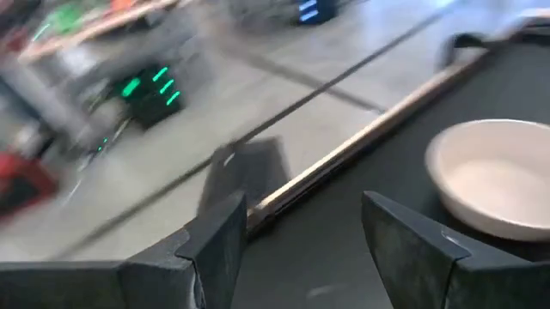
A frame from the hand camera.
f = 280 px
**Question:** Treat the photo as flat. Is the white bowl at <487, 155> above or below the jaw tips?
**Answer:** Above.

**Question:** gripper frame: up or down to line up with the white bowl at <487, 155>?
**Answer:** Down.

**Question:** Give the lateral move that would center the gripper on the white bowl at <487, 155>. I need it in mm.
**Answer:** Right: 294 millimetres.

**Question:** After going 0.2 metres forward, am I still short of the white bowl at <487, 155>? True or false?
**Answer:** True.

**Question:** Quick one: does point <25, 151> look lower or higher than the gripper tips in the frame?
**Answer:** Higher.

